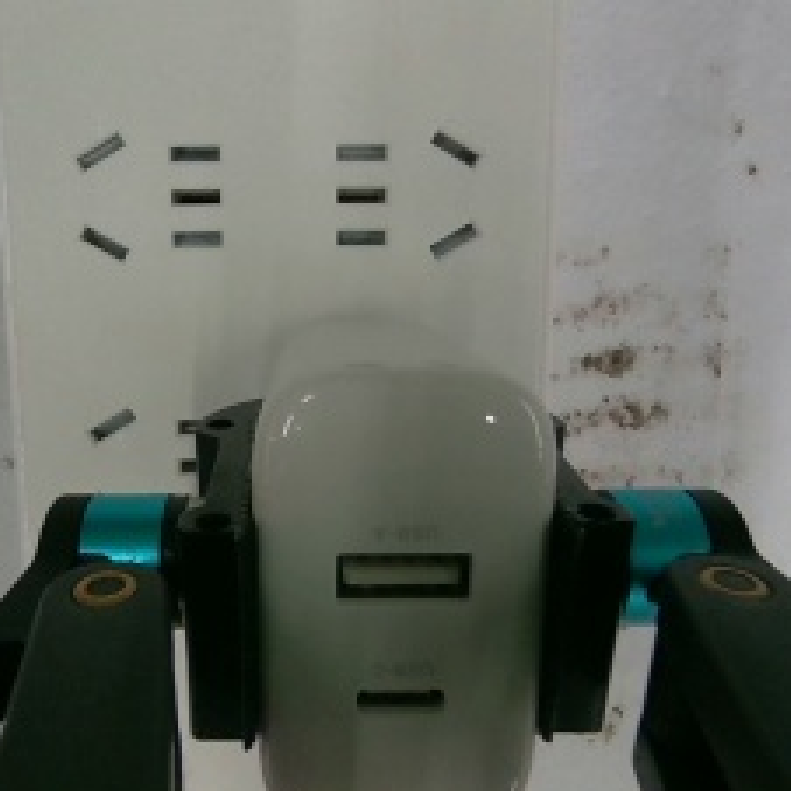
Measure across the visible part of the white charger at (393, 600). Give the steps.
Actual size: about 2.9 cm
Opposite edges: (260, 600), (540, 600)
Size in pixels = 540 - 260 = 280 px
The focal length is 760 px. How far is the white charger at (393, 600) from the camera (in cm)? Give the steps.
Distance = focal length * actual size / size in pixels = 760 * 2.9 / 280 = 7.9 cm
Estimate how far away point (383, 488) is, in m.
0.076
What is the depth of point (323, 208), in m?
0.116
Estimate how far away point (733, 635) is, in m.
0.064
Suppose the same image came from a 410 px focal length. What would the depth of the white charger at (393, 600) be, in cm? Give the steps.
Distance = focal length * actual size / size in pixels = 410 * 2.9 / 280 = 4.2 cm
